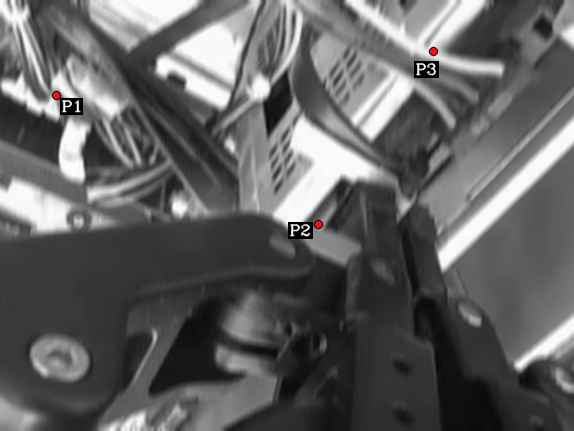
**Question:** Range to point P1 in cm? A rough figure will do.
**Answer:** Approx. 24 centimetres

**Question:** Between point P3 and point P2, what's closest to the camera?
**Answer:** Point P3

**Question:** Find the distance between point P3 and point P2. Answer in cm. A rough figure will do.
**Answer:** Approx. 6 centimetres

